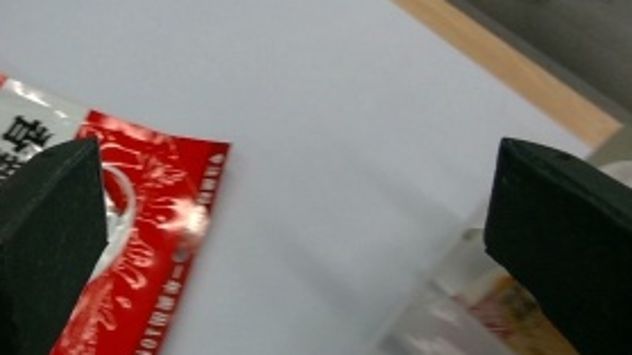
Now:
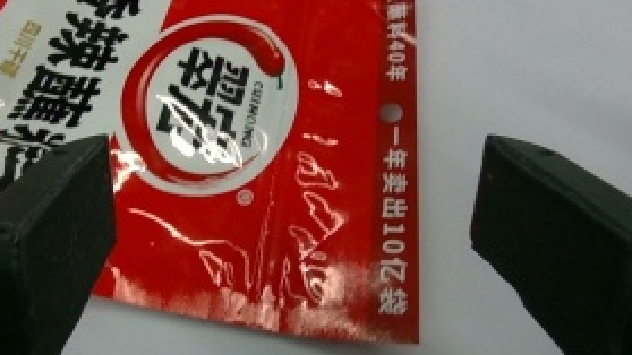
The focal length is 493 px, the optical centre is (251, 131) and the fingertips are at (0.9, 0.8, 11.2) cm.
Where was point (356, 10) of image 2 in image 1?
[185, 175]
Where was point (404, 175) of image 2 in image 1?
[173, 298]
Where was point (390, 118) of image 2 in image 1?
[178, 259]
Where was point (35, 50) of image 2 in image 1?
out of view
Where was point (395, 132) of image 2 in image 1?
[177, 269]
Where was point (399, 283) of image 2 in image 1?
out of view
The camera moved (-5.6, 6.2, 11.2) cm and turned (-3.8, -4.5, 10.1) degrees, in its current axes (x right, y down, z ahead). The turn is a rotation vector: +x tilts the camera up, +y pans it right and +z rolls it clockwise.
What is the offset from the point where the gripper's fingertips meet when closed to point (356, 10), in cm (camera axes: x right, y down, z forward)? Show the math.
In image 1: (185, 175)
Lens distortion: small
With the camera's turn undone = (185, 175) rotated by (3.8, 4.5, -10.1) degrees = (230, 150)
Disparity in y = 150 - 10 = 140 px
Pixels from centre = 150 - 131 = 19 px
Depth = (focal length * move down - pixels from centre * move ahead) / disparity = (493 * 6.2 - 19 * 11.2) / 140 = (3056.6 - 212.8) / 140 = 2843.8 / 140 = 20.3 cm
Right of the camera = (x - centre x) * depth / focal length = (356 - 251) * 20.3 / 493 = 4.3 cm
Down from the camera = (y - centre y) * depth / focal length = (10 - 131) * 20.3 / 493 = -5.0 cm
Offset = (right, down, depth) - fingertips = (4.3, -5.0, 20.3) - (0.9, 0.8, 11.2) = (3.4, -5.8, 9.1) cm
Between the fingers? no
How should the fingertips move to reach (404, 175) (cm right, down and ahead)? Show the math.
In image 1: (173, 298)
Lens distortion: small
With the camera's turn undone = (173, 298) rotated by (3.8, 4.5, -10.1) degrees = (240, 269)
Disparity in x = 240 - 404 = -164 px
Pixels from centre = 240 - 251 = -11 px
Depth = (focal length * move right - pixels from centre * move ahead) / disparity = (493 * (-5.6) - (-11) * 11.2) / (-164) = (-2760.8 - (-123.2)) / (-164) = -2637.6 / (-164) = 16.1 cm
Right of the camera = (x - centre x) * depth / focal length = (404 - 251) * 16.1 / 493 = 5.0 cm
Down from the camera = (y - centre y) * depth / focal length = (175 - 131) * 16.1 / 493 = 1.4 cm
Offset = (right, down, depth) - fingertips = (5.0, 1.4, 16.1) - (0.9, 0.8, 11.2) = (4.1, 0.6, 4.9) cm
Between the fingers? no
